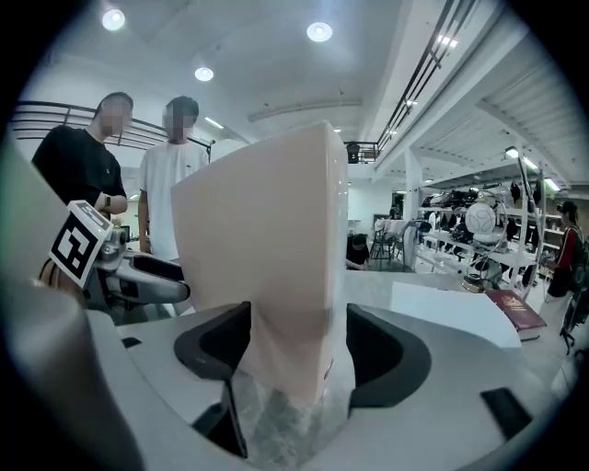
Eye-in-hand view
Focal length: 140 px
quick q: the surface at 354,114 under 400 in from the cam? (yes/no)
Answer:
yes
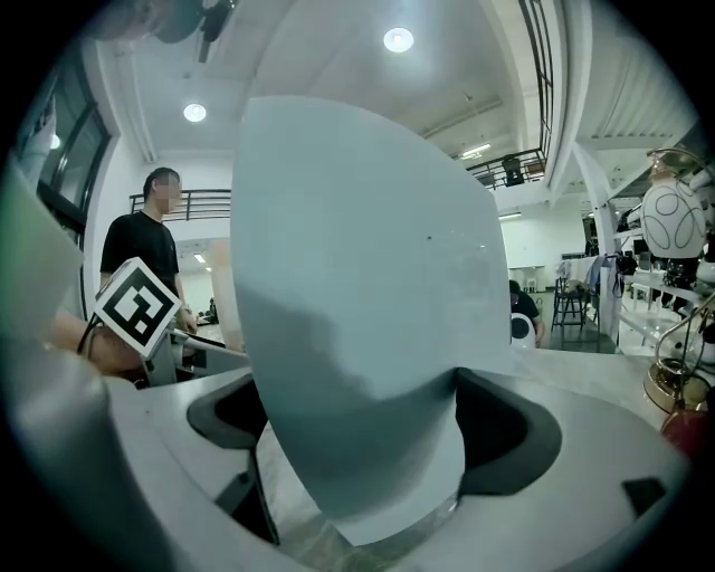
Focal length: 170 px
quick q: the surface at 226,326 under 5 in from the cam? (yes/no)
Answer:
no
